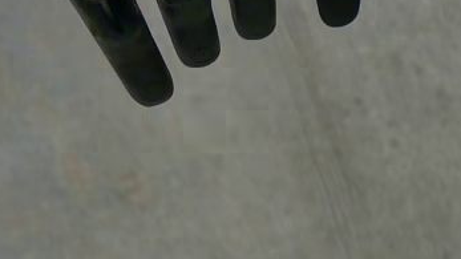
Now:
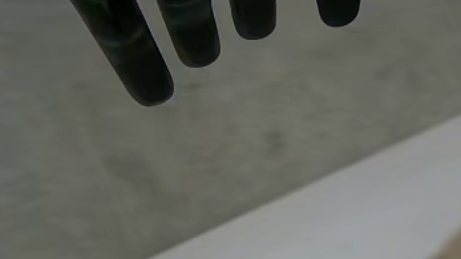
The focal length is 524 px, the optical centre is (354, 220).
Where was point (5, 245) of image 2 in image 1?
out of view
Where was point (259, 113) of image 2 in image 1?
out of view
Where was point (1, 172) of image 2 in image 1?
out of view
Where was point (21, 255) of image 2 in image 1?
out of view
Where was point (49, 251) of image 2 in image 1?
out of view
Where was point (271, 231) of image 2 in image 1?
out of view
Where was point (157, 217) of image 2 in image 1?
out of view
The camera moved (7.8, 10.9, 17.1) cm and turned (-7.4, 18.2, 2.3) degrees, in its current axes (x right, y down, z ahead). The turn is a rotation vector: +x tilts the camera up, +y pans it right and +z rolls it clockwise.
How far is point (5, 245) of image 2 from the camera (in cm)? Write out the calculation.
Same point in image 1: out of view, so can't triangulate
Estimated depth ≈ 53.0 cm
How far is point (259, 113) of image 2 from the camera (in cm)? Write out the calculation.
Same point in image 1: out of view, so can't triangulate
Estimated depth ≈ 66.9 cm
